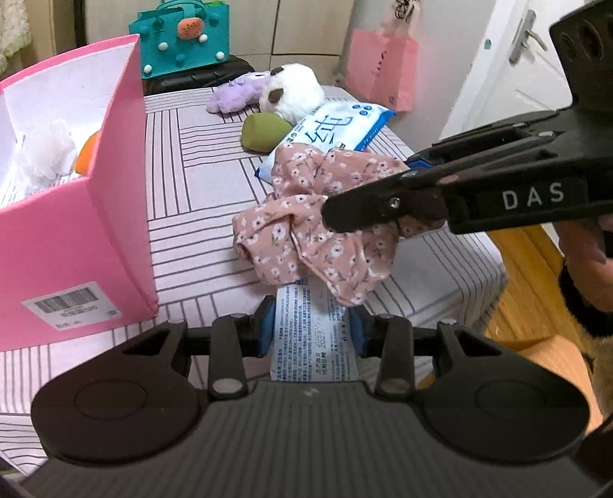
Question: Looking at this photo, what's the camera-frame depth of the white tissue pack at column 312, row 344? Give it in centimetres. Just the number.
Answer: 12.3

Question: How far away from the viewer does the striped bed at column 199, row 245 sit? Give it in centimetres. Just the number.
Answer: 19.3

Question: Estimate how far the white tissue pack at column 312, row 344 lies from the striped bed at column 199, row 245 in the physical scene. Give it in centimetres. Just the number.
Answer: 11.4

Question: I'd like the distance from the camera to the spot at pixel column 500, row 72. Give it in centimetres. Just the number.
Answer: 64.0

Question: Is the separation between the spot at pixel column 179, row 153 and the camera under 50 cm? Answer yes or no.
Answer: yes

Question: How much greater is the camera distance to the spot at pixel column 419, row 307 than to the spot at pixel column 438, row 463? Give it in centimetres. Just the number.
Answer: 15.5

